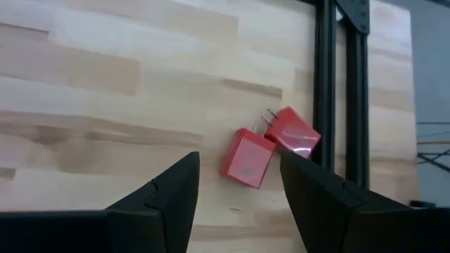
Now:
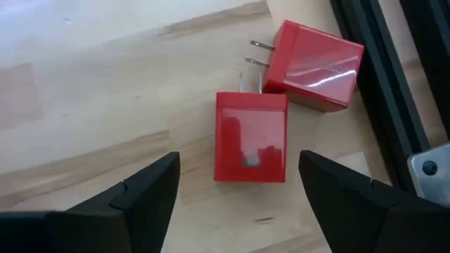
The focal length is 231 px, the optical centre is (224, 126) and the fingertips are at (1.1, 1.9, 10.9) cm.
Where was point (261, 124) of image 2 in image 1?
[258, 154]
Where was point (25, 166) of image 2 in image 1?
[109, 119]
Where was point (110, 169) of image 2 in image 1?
[160, 143]
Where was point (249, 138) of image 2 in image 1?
[249, 158]
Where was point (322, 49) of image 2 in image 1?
[301, 130]
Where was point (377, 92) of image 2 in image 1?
[318, 163]
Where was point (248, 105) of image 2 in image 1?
[255, 140]
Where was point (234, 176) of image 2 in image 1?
[233, 176]
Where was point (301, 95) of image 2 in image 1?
[283, 148]
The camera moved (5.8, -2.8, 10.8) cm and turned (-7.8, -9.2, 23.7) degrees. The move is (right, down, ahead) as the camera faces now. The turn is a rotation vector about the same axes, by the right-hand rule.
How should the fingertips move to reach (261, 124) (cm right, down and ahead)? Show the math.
Same point in image 1: (258, 154)
Lens distortion: small
With the camera's turn undone = (258, 154) rotated by (7.8, 9.2, -23.7) degrees = (298, 99)
Disparity in x = 298 - 261 = 37 px
Pixels from centre = 298 - 224 = 74 px
Depth = (focal length * move right - pixels from centre * move ahead) / disparity = (231 * 5.8 - 74 * 10.8) / 37 = (1339.8 - 799.2) / 37 = 540.6 / 37 = 14.6 cm
Right of the camera = (x - centre x) * depth / focal length = (261 - 224) * 14.6 / 231 = 2.3 cm
Down from the camera = (y - centre y) * depth / focal length = (124 - 126) * 14.6 / 231 = -0.1 cm
From the fingertips = (right, down, depth) - fingertips = (2.3, -0.1, 14.6) - (1.1, 1.9, 10.9) = (1.2, -2.0, 3.7) cm
Between the fingers? no
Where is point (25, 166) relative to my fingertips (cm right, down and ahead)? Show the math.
Same point in image 1: (109, 119)
Lens distortion: small
With the camera's turn undone = (109, 119) rotated by (7.8, 9.2, -23.7) degrees = (151, 126)
Disparity in x = 151 - 25 = 126 px
Pixels from centre = 151 - 224 = -73 px
Depth = (focal length * move right - pixels from centre * move ahead) / disparity = (231 * 5.8 - (-73) * 10.8) / 126 = (1339.8 - (-788.4)) / 126 = 2128.2 / 126 = 16.9 cm
Right of the camera ≈ -14.7 cm
Down from the camera ≈ 3.0 cm
From the fingertips = (right, down, depth) - fingertips = (-14.7, 3.0, 16.9) - (1.1, 1.9, 10.9) = (-15.8, 1.1, 6.0) cm
Between the fingers? no
